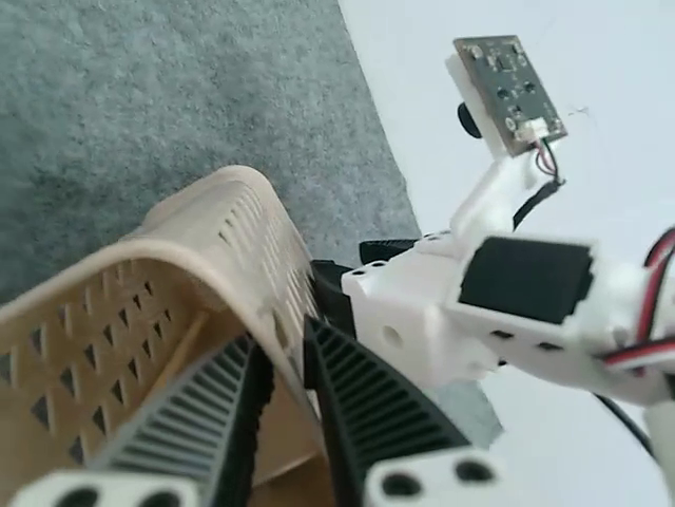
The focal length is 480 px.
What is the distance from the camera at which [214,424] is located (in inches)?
3.46

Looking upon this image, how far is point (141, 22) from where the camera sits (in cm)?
41.3

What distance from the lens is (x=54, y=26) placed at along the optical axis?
13.82 inches

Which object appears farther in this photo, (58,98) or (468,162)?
(468,162)

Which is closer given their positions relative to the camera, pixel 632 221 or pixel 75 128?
pixel 75 128

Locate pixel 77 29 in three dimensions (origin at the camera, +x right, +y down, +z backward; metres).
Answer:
(-0.188, -0.166, -0.366)

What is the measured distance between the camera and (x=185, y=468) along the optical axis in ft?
0.26

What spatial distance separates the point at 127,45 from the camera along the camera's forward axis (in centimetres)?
39.8

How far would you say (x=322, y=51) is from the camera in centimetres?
59.7

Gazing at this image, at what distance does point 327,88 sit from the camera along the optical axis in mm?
594

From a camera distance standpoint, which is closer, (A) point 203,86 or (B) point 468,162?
(A) point 203,86

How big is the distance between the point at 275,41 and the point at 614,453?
27.79 inches

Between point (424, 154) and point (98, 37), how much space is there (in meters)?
0.43

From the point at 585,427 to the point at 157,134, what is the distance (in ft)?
2.25

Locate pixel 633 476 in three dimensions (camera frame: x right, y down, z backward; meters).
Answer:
(0.428, 0.317, -0.663)

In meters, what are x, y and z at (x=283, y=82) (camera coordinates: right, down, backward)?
(-0.047, -0.184, -0.538)

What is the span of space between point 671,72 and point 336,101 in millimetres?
358

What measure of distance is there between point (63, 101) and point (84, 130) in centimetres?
2.4

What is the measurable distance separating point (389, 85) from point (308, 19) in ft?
0.49

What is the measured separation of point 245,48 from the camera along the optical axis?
1.645 feet

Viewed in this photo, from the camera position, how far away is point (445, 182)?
66.3 centimetres
